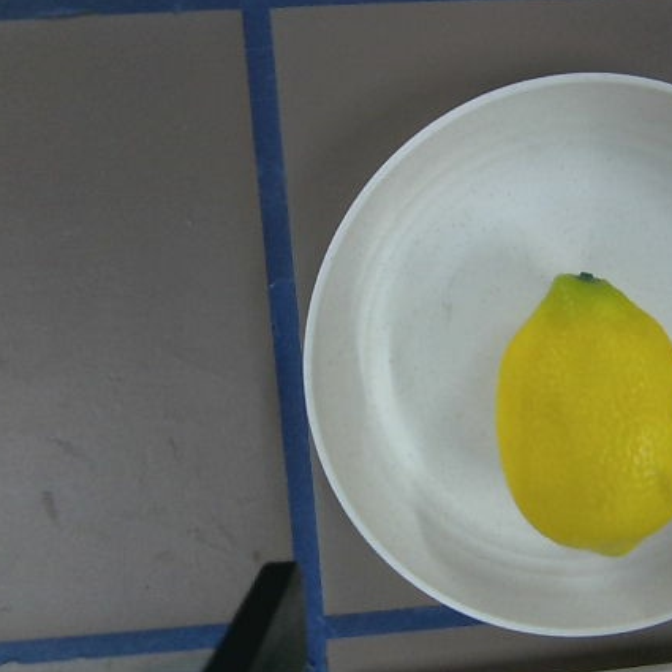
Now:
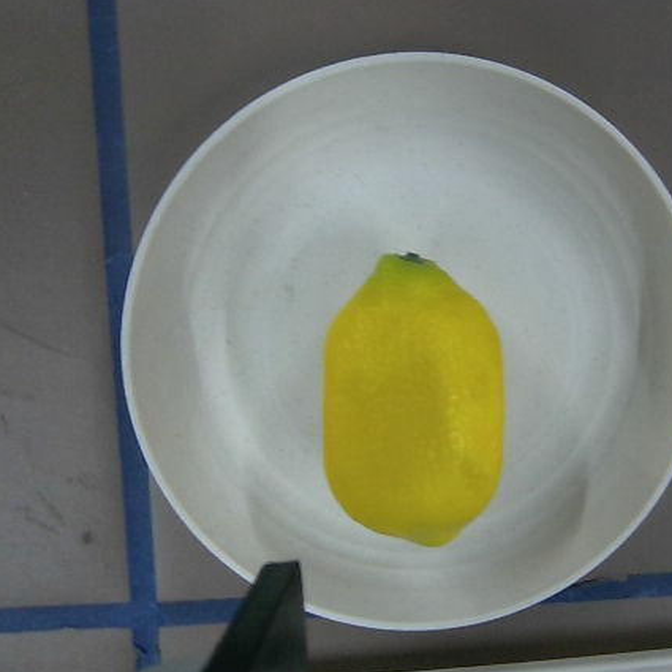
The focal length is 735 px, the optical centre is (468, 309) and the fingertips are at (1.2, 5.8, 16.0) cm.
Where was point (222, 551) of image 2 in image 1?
[401, 565]
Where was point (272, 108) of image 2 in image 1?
[441, 133]
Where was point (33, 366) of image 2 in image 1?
[200, 390]
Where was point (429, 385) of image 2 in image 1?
[629, 406]
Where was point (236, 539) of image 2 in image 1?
[411, 553]
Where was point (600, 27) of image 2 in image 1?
out of view
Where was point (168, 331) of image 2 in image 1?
[340, 353]
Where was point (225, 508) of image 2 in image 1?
[397, 523]
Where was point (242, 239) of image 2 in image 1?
[403, 260]
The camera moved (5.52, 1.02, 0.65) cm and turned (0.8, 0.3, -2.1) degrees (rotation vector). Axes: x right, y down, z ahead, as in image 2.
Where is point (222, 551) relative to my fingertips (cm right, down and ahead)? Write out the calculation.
Same point in image 1: (401, 565)
Lens distortion: small
Corrected for the turn = (401, 565) rotated by (-0.8, -0.3, 2.1) degrees = (387, 574)
Parallax in x = 387 - 222 = 165 px
Pixels from centre = 387 - 468 = -81 px
Depth = (focal length * move right - pixels from centre * move ahead) / parallax = (735 * 5.52 - (-81) * 0.65) / 165 = (4057.2 - (-52.65)) / 165 = 4109.85 / 165 = 24.9 cm
Right of the camera = (x - centre x) * depth / focal length = (222 - 468) * 24.9 / 735 = -8.3 cm
Down from the camera = (y - centre y) * depth / focal length = (551 - 309) * 24.9 / 735 = 8.2 cm
Offset = (right, down, depth) - fingertips = (-8.3, 8.2, 24.9) - (1.2, 5.8, 16.0) = (-9.5, 2.4, 8.9) cm
Between the fingers? no
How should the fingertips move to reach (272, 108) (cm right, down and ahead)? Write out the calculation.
Same point in image 1: (441, 133)
Lens distortion: small
Corrected for the turn = (441, 133) rotated by (-0.8, -0.3, 2.1) degrees = (444, 143)
Parallax in x = 444 - 272 = 172 px
Pixels from centre = 444 - 468 = -24 px
Depth = (focal length * move right - pixels from centre * move ahead) / parallax = (735 * 5.52 - (-24) * 0.65) / 172 = (4057.2 - (-15.6)) / 172 = 4072.8 / 172 = 23.7 cm
Right of the camera = (x - centre x) * depth / focal length = (272 - 468) * 23.7 / 735 = -6.3 cm
Down from the camera = (y - centre y) * depth / focal length = (108 - 309) * 23.7 / 735 = -6.5 cm
Offset = (right, down, depth) - fingertips = (-6.3, -6.5, 23.7) - (1.2, 5.8, 16.0) = (-7.5, -12.3, 7.7) cm
Between the fingers? no
